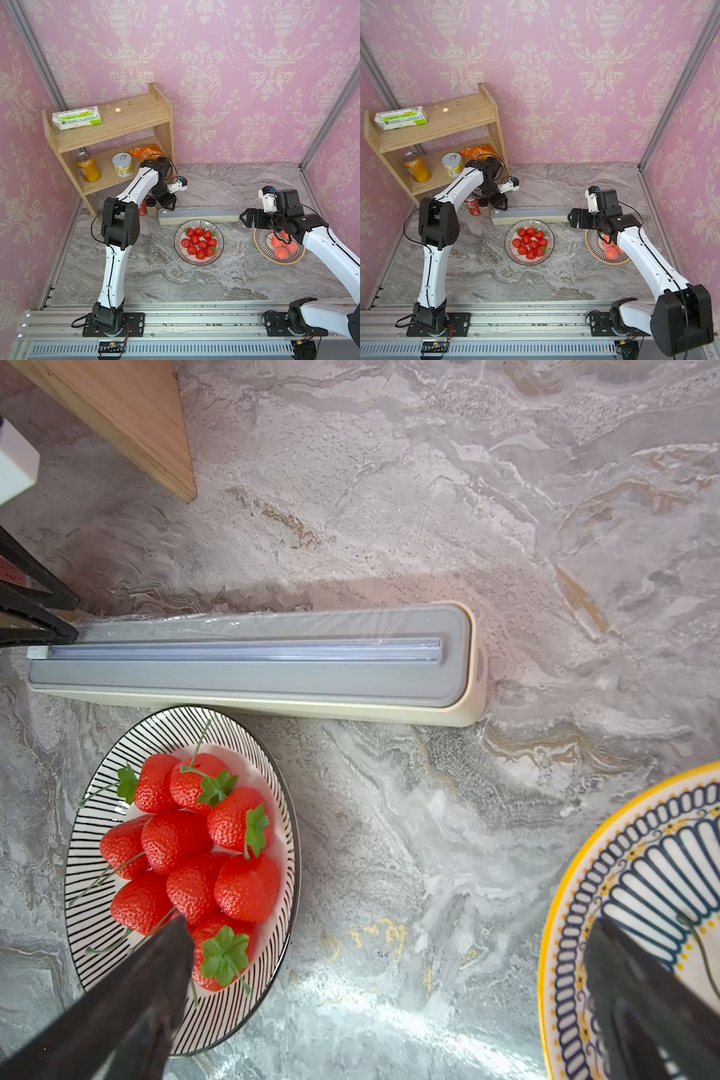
gripper tip distance to the long pale dispenser box at [255, 672]: 18 cm.
